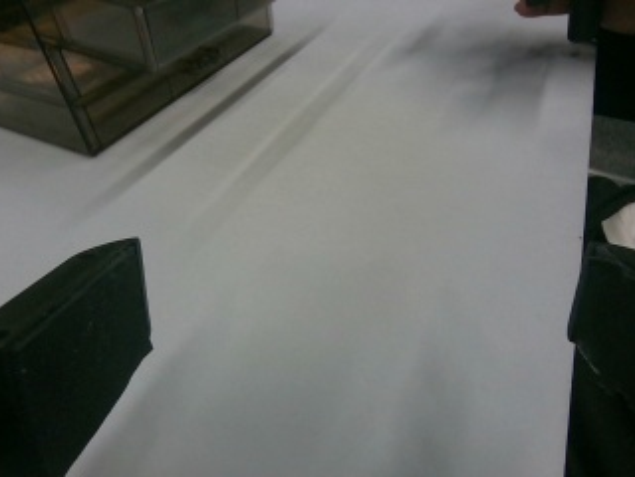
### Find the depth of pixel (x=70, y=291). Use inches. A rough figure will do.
Approx. 3in.

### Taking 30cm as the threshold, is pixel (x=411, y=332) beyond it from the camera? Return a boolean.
False

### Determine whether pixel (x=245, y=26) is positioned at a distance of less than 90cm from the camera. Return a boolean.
True

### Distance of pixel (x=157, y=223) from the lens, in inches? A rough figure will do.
Approx. 9in.

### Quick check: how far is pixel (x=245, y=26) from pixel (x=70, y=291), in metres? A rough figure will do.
Approx. 0.37m.

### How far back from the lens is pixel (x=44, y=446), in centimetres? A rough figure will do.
Approx. 6cm.

